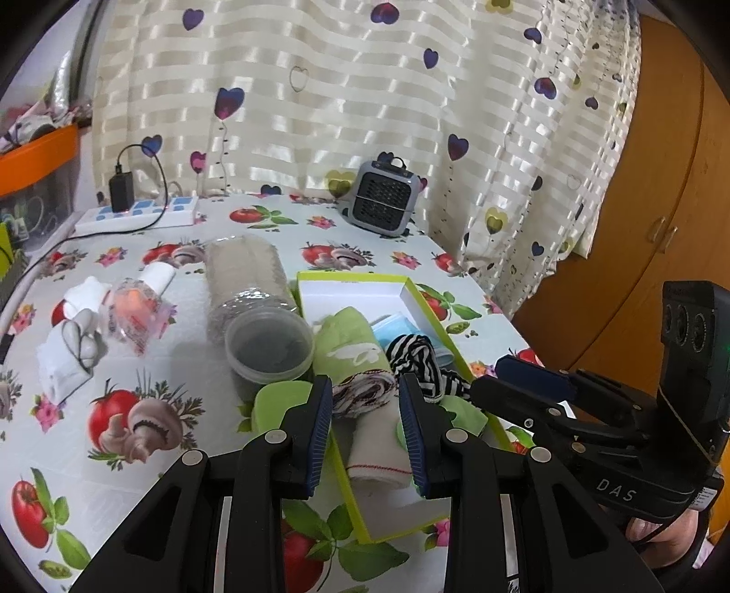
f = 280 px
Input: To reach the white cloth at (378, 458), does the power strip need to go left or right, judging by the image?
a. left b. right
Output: b. right
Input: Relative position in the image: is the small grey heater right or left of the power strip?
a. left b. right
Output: b. right
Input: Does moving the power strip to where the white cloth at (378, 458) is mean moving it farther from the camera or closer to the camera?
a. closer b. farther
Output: a. closer
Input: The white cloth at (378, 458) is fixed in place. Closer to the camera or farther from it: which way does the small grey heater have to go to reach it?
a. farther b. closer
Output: b. closer
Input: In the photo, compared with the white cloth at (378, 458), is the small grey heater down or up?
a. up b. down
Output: a. up
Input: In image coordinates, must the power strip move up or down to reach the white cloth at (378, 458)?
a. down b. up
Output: a. down
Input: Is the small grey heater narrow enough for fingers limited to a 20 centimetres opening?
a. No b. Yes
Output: b. Yes
